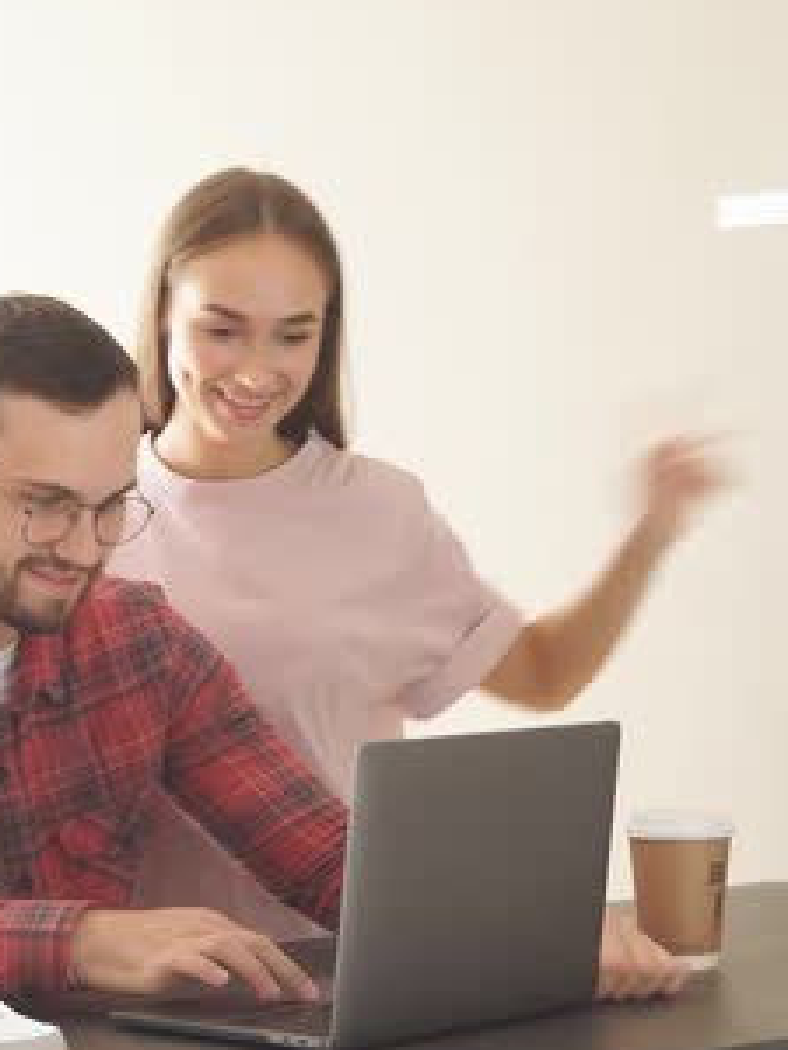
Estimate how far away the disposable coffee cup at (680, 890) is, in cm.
219.7
